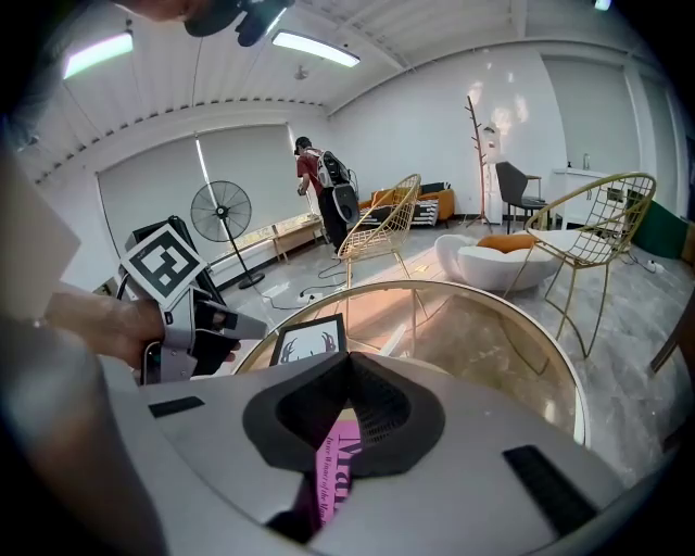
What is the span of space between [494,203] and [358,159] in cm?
269.2

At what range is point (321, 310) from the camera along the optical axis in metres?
0.464

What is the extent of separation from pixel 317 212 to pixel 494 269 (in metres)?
3.221

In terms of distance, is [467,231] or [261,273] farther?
[261,273]

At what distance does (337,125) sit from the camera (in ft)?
9.685

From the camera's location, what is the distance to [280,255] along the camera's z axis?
2.803m

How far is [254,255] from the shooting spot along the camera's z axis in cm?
243.4

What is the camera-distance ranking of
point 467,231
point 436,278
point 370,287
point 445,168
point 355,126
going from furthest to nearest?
1. point 355,126
2. point 445,168
3. point 467,231
4. point 436,278
5. point 370,287

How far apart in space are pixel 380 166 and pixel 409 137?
0.802 metres

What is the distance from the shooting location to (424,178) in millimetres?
2488

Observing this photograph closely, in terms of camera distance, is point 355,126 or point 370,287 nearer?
point 370,287

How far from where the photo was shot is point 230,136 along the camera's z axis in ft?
6.183

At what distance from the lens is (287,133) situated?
2536mm

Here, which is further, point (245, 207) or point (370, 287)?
point (245, 207)

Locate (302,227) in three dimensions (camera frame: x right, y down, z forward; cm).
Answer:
(-76.6, -66.9, 248.2)

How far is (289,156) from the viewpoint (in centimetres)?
270.1

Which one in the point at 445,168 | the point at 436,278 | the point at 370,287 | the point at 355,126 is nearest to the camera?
the point at 370,287

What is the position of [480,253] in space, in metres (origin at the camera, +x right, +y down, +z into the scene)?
(0.662, -0.083, 0.705)

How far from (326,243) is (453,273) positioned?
2365mm

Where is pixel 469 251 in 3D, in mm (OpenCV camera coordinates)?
(638, -99, 764)

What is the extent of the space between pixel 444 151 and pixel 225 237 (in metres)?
3.438

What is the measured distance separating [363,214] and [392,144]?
1.425 meters

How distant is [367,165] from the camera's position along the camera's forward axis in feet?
10.020
